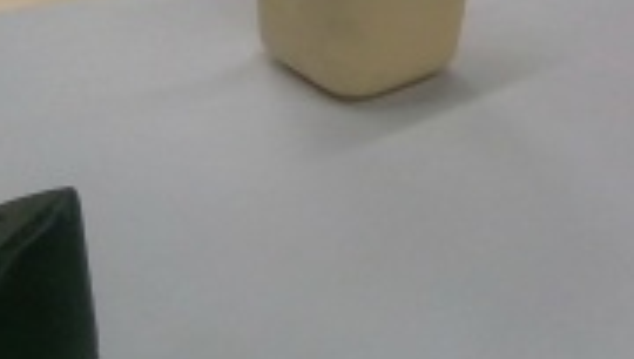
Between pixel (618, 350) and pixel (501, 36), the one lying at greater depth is pixel (501, 36).
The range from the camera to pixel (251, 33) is 418 millimeters.
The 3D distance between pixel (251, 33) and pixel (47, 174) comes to 154 millimeters.
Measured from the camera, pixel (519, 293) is 256 millimeters away.
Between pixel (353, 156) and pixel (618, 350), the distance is 134 millimeters.
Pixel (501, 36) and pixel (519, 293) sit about 215 millimeters from each other.
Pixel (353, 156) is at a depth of 323 millimeters.
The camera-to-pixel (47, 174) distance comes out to 304 millimeters.
